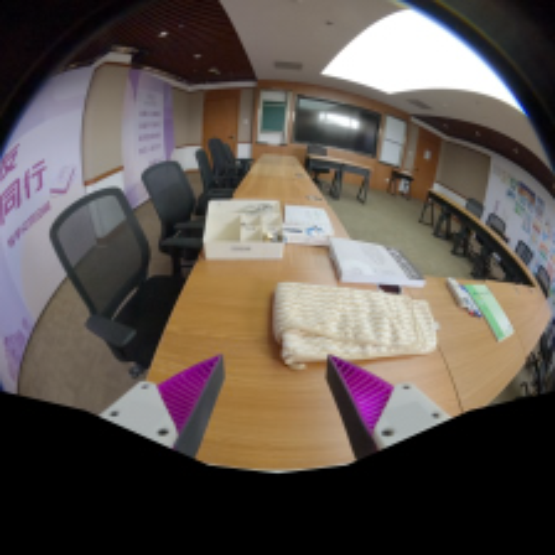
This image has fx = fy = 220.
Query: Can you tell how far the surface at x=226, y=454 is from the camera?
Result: 8.3 in
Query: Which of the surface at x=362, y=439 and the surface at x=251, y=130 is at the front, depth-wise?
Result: The surface at x=362, y=439
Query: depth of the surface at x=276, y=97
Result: 157.4 in
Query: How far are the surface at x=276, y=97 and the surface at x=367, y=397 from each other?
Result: 235.0 in
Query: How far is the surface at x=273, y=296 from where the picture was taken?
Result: 18.9 in
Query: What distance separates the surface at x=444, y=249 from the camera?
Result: 109.7 in
